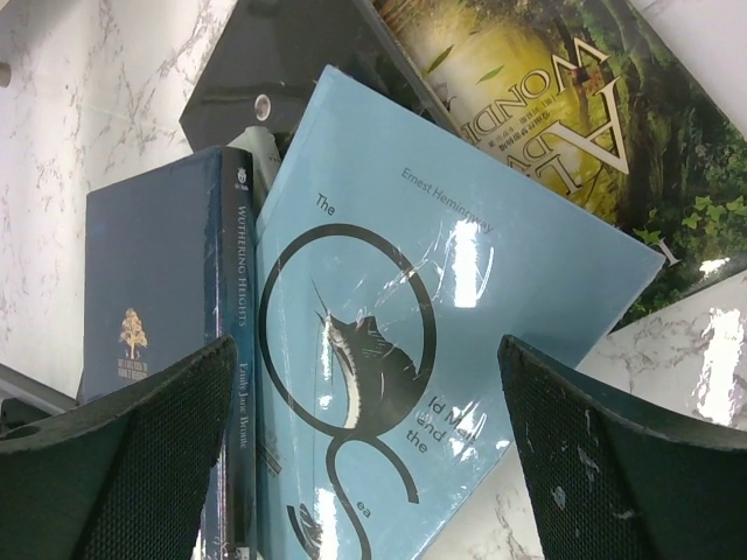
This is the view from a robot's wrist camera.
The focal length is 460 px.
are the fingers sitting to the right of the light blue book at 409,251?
no
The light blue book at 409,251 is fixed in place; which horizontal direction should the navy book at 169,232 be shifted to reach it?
right
